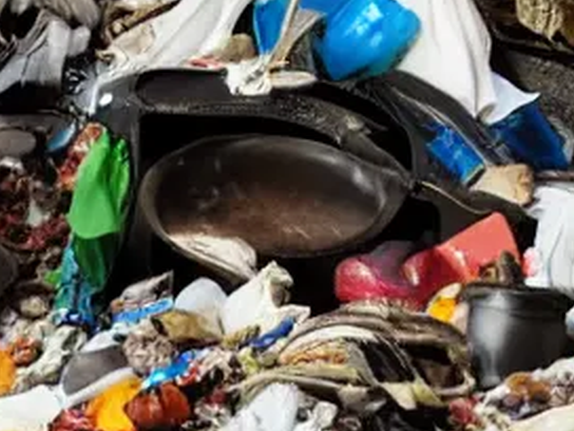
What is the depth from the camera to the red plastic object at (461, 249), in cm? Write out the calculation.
Edges: (403, 273), (515, 237)
Physical size across the view ~ 20.8 cm
Size in pixels = sqrt((515 - 403)**2 + (273 - 237)**2) = 118 px
Focal length ~ 1700 px
Depth = focal length * physical size / size in pixels = 1700 * 20.8 / 118 = 299.7 cm
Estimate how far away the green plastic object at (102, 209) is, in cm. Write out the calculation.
Edges: (119, 136), (90, 288)
Physical size across the view ~ 27.4 cm
Size in pixels = sqrt((119 - 90)**2 + (288 - 136)**2) = 155 px
Depth = focal length * physical size / size in pixels = 1700 * 27.4 / 155 = 300.5 cm
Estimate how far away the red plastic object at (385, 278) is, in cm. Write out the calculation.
Edges: (333, 289), (418, 289)
Physical size across the view ~ 14.9 cm
Size in pixels = 418 - 333 = 85 px
Depth = focal length * physical size / size in pixels = 1700 * 14.9 / 85 = 298.0 cm
